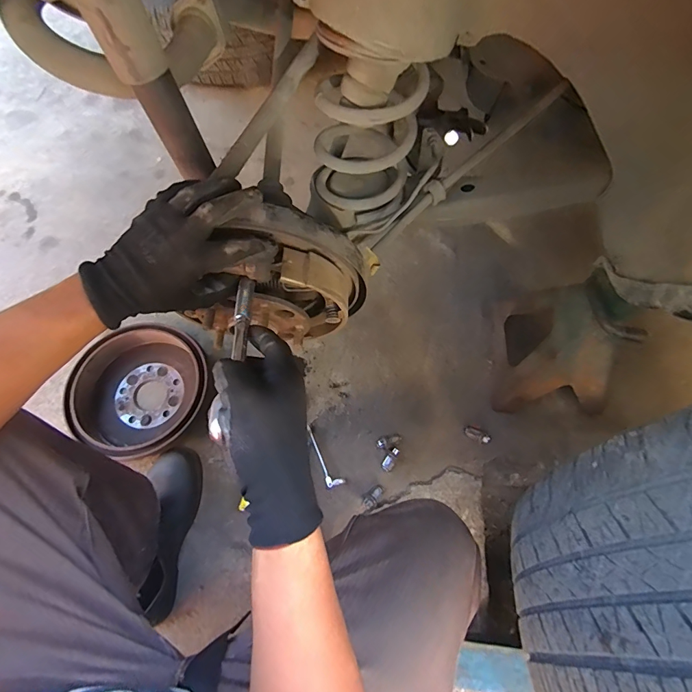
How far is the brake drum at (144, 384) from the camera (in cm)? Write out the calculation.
Edges: (64, 389), (207, 389)
Actual size ~ 28.6 cm
Size in pixels = 207 - 64 = 143 px
Focal length ~ 400 px
Depth = focal length * actual size / size in pixels = 400 * 28.6 / 143 = 80.0 cm
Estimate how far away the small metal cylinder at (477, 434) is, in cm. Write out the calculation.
Edges: (463, 428), (491, 440)
Actual size ~ 6.0 cm
Size in pixels = sqrt((491 - 463)**2 + (440 - 428)**2) = 30 px
Depth = focal length * actual size / size in pixels = 400 * 6.0 / 30 = 80.0 cm
